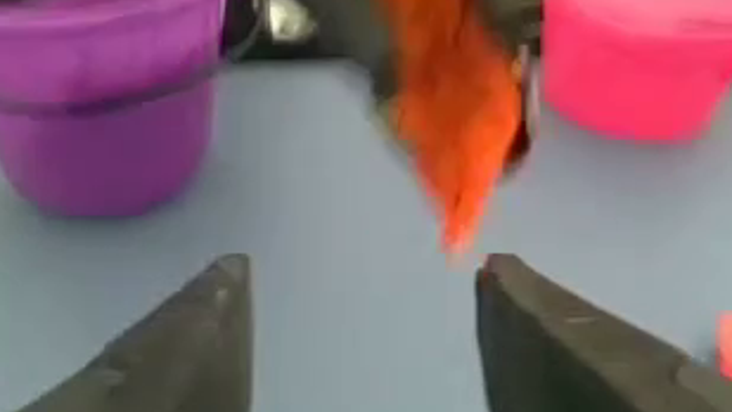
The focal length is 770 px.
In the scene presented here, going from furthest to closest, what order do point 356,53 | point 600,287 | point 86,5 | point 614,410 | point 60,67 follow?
point 86,5 > point 600,287 > point 60,67 > point 356,53 > point 614,410

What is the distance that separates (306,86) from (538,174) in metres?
0.17

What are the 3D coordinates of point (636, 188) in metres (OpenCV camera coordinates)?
(0.152, -0.011, 0.450)

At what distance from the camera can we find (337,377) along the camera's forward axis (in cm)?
33.4

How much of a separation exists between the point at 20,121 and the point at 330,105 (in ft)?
0.71

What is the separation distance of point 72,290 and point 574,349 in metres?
0.33

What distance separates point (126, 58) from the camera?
0.32m

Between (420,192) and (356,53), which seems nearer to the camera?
(356,53)

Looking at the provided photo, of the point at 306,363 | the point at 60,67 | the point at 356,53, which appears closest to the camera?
the point at 356,53

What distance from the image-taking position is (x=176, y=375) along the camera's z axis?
0.225 feet

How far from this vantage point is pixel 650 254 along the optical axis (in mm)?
408

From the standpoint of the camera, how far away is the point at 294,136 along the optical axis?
18.55 inches

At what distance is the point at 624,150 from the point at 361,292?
0.20m

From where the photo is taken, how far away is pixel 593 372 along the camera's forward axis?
76 millimetres

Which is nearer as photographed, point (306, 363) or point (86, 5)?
point (306, 363)

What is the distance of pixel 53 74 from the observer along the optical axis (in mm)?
315

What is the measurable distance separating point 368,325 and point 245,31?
0.870 feet

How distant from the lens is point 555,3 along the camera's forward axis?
18.56 inches

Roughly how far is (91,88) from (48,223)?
0.10m

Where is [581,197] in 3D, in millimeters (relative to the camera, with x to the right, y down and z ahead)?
(119, -5, 441)

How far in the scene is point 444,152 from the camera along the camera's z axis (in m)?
0.13

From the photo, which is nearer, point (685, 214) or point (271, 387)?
point (271, 387)

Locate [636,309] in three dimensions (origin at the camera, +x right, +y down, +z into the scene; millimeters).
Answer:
(126, 48, 377)
